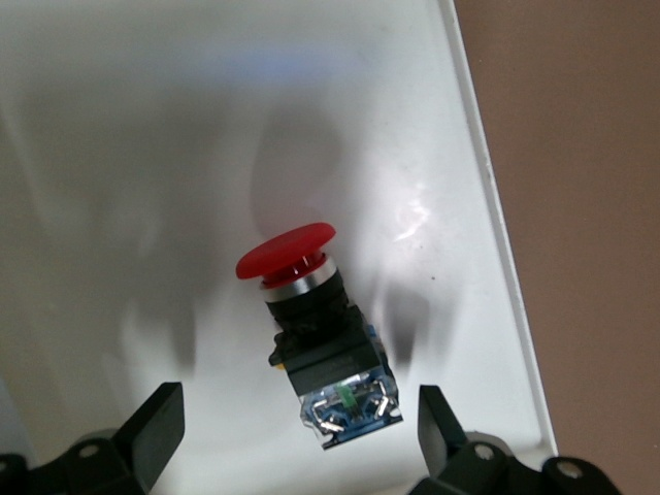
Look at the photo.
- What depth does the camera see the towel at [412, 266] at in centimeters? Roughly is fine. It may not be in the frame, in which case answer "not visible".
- not visible
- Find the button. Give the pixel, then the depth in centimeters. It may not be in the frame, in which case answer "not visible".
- [309, 320], 14 cm
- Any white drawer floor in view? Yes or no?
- yes
